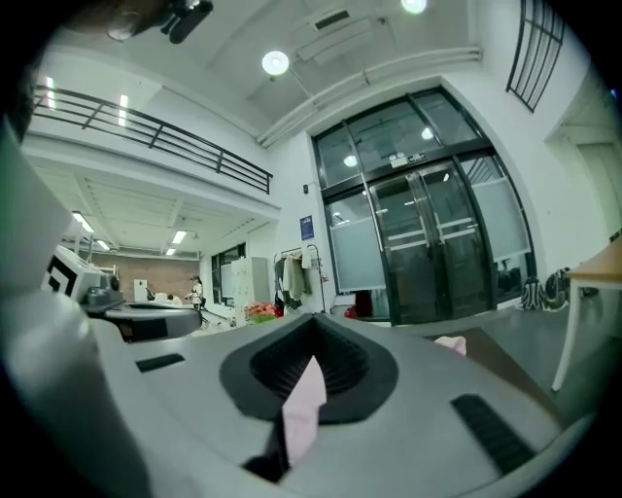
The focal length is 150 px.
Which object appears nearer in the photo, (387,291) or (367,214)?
(387,291)

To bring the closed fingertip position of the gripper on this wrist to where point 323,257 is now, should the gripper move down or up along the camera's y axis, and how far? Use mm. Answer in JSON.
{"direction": "down", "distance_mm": 183}

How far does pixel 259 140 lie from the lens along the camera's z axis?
3.42 meters

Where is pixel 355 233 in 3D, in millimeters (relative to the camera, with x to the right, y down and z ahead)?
(768, -179, 2621)

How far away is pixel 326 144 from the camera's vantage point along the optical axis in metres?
3.23

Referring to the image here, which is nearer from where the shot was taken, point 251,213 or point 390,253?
point 390,253

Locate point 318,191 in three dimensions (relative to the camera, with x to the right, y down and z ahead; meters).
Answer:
(0.102, -1.085, 2.918)

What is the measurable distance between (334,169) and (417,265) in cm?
249.5

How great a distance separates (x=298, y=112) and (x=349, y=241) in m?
3.25

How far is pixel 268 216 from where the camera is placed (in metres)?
3.02

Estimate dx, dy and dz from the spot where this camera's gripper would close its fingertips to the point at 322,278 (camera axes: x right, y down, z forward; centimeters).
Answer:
(14.6, 49.8, 215.7)

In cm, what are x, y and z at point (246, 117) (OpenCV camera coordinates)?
(-177.9, -336.1, 296.5)

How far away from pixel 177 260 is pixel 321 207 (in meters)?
6.90

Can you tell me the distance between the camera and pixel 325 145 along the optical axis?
3.24 metres

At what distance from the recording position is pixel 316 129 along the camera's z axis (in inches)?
124.22

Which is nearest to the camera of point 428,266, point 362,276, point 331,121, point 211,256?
point 428,266

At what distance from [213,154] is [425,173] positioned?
385.4cm

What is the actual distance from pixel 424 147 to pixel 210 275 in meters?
8.12

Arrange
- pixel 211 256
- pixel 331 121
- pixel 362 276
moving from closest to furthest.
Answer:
pixel 362 276 < pixel 331 121 < pixel 211 256

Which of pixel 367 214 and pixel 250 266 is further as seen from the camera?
pixel 250 266

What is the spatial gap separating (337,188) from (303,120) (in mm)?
2008

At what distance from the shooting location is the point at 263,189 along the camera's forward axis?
333.9cm

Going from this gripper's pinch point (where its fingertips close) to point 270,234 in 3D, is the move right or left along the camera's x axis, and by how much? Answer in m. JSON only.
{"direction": "left", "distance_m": 1.001}

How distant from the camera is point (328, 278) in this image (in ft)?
7.45

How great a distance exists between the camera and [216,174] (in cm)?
203.7

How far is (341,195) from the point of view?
2820 millimetres

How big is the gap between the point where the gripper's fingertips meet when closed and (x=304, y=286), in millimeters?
2435
